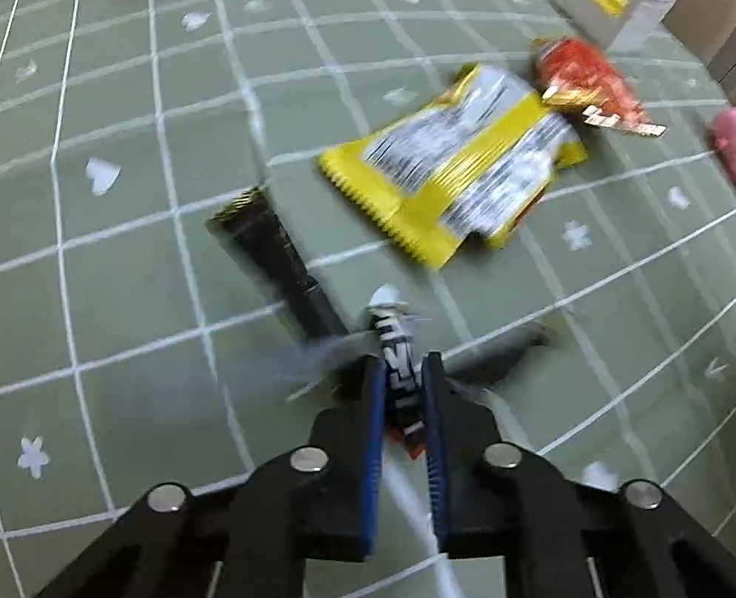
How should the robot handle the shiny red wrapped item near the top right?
It should grip the item gently so as not to crush the contents or tear the wrapper.
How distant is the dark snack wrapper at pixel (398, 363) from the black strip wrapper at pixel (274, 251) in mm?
48 mm
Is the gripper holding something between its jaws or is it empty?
The gripper appears to have an item with a black and white pattern between its jaws.
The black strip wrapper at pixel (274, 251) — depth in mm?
132 mm
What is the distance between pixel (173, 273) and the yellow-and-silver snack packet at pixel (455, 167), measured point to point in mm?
116 mm
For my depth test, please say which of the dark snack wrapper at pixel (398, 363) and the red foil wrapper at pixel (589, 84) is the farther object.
the red foil wrapper
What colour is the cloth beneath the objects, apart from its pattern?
Muted green
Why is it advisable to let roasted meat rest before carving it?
Resting allows the juices to redistribute, so that less liquid is lost when the meat is cut.
